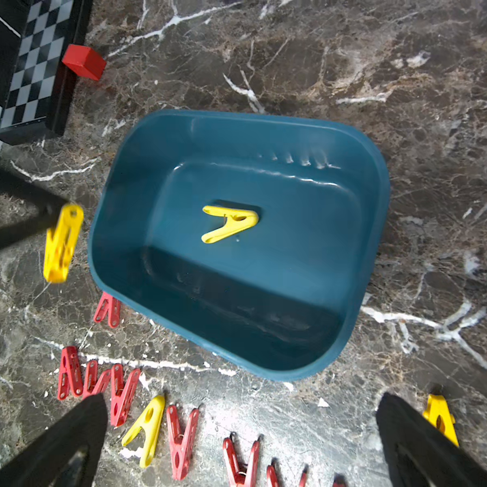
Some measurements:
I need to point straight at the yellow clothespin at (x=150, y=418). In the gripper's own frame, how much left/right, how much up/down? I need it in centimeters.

The gripper should go 8.9 centimeters to the left and 17.0 centimeters down.

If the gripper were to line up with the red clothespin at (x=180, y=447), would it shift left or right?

Left.

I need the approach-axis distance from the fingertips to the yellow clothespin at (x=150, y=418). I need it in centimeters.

Close to 10.8 centimeters.

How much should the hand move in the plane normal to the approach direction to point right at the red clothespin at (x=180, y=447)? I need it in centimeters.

To center the red clothespin at (x=180, y=447) on the tool axis, the gripper moves 5.5 centimeters to the left and 17.0 centimeters down.

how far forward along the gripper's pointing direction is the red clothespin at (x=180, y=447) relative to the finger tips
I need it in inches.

The red clothespin at (x=180, y=447): 3.3 inches.

